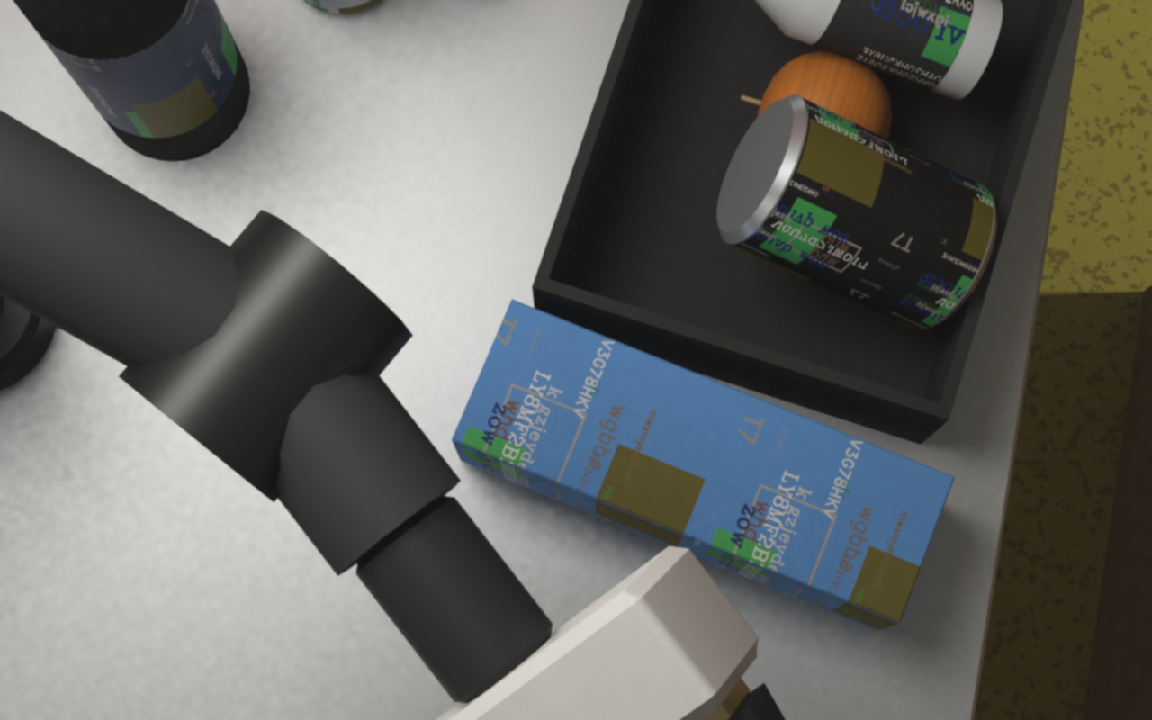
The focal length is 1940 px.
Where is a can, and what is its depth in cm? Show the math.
Location: (856, 213)
Endpoints: (733, 155), (982, 274)
Size in the image = √((982 − 733)² + (274 − 155)²) = 276 px
Real size ≈ 12.6 cm
Depth = focal length × real size / size in the image = 1940 × 12.6 / 276 = 88.6 cm
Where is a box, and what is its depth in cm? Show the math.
Location: (702, 467)
Endpoints: (478, 378), (923, 556)
Size in the image = √((923 − 478)² + (556 − 378)²) = 479 px
Real size ≈ 21.8 cm
Depth = focal length × real size / size in the image = 1940 × 21.8 / 479 = 88.3 cm
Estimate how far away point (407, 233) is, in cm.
97.6
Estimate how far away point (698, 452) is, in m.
0.884
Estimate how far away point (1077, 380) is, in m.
1.914
